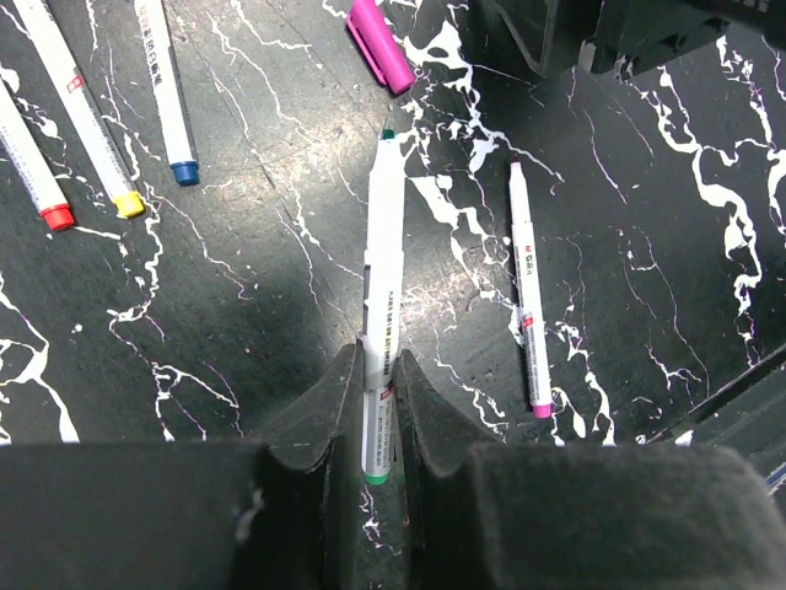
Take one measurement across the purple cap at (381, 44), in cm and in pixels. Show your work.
Physical size ≈ 1.4 cm
Opposite edges: (364, 54), (392, 39)
Apparent size = sqrt((392 - 364)^2 + (54 - 39)^2) = 32 px
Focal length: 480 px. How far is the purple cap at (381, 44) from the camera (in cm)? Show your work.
Distance from the camera = focal length * physical size / apparent size = 480 * 1.4 / 32 = 21.0 cm
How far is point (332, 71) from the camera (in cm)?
21.3
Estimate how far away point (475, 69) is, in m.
0.23
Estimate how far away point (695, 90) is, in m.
0.26
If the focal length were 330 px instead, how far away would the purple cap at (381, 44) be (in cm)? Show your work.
Distance from the camera = focal length * physical size / apparent size = 330 * 1.4 / 32 = 14.4 cm
